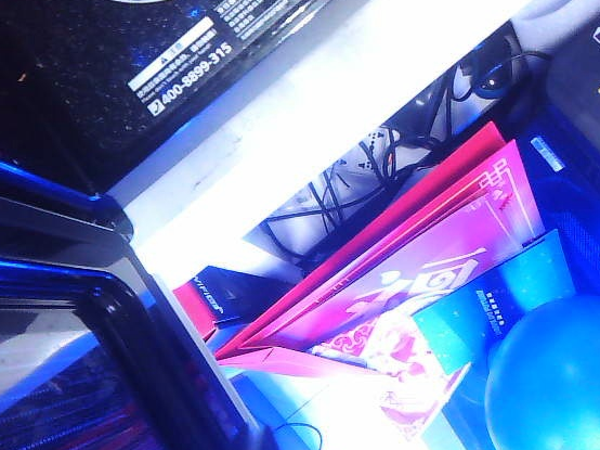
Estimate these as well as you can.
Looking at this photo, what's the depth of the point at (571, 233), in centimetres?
68
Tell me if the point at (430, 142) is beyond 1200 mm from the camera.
No.
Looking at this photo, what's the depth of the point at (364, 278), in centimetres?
56
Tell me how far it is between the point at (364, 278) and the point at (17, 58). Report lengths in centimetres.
39
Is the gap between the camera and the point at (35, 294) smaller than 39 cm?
Yes.
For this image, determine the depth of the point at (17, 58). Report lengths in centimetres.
31
